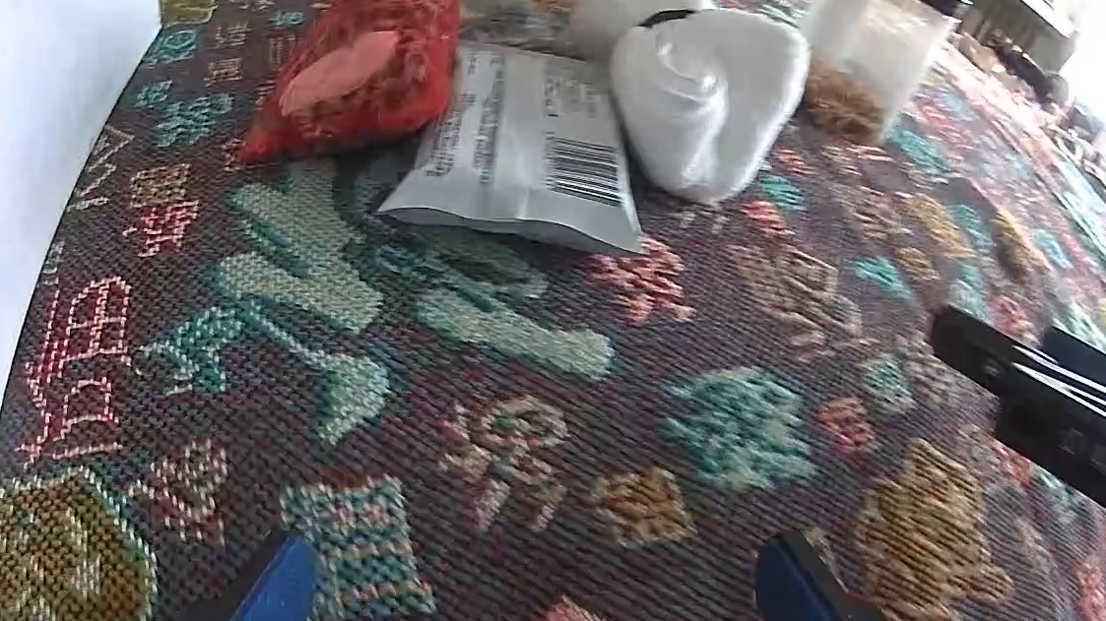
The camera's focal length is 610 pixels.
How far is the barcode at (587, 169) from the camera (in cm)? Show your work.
Actual span ≈ 2.5 cm
Endpoints: (544, 161), (617, 175)
Span in pixels = √((617 - 544)² + (175 - 161)²) = 74 px
Distance from the camera = focal length · actual span / span in pixels = 610 · 2.5 / 74 = 20.6 cm
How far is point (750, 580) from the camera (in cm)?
15.1
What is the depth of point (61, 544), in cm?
11.6
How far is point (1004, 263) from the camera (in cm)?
28.7
